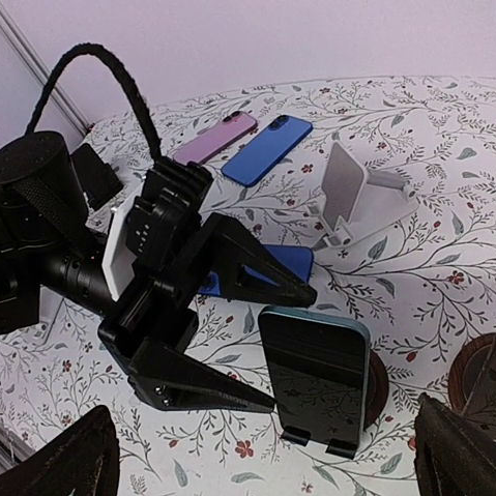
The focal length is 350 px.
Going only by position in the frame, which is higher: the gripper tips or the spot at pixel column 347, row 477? the gripper tips
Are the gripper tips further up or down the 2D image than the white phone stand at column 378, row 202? down
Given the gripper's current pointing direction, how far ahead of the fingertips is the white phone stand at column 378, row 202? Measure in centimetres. about 31.3 centimetres
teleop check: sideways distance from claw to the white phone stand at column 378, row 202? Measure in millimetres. right 135 millimetres
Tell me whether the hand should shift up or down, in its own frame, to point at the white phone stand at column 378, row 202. down
